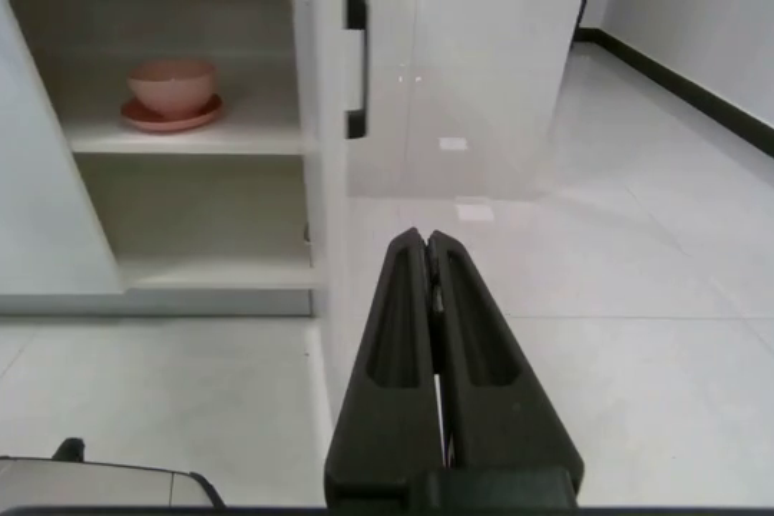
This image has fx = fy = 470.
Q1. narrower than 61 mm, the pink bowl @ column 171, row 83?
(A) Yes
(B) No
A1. (B) No

